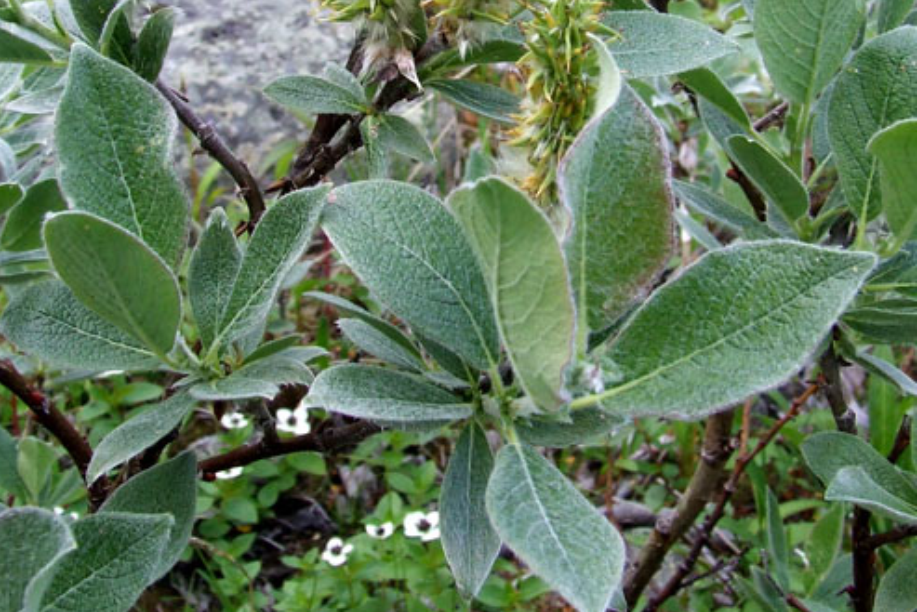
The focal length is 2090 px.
Distance, the woolly willow leaf at (730, 326) to the surface at (112, 553) (inches)? Digits only. Answer: 4.4
The grey stone at (242, 45) to the willow branch at (21, 395), how far (inches)? Digits only. Answer: 18.5
Tell me: the willow branch at (21, 395) or the woolly willow leaf at (730, 326), which is nearer the camera? Answer: woolly willow leaf
